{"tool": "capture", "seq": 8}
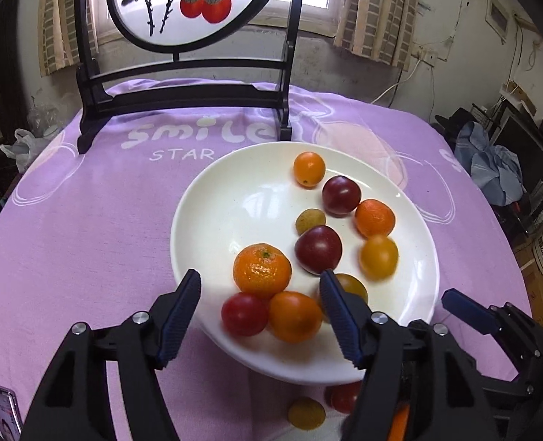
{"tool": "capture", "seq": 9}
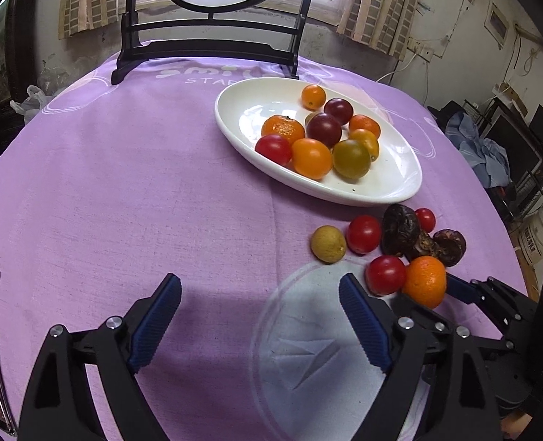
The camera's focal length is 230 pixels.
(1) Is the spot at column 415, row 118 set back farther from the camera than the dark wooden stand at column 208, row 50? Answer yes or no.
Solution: yes
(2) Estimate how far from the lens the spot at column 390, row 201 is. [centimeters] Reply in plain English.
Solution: The spot at column 390, row 201 sits about 17cm away.
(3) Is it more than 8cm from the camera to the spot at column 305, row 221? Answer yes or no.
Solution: yes
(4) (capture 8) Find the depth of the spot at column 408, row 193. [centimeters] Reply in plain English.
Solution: Around 28cm.
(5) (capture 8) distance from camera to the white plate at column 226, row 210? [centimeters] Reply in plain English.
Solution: 22cm from the camera.
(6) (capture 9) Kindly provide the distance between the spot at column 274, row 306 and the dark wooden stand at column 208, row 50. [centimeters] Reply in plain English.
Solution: Straight line: 46cm.
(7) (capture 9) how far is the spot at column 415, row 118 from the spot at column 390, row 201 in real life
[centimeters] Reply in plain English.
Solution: Approximately 40cm.
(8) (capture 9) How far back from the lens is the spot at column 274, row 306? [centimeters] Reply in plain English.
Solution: 14cm.
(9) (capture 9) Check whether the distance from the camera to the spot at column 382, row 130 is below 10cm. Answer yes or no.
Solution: no
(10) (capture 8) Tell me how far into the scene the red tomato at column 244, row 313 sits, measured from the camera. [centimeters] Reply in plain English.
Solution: Somewhere near 13cm.
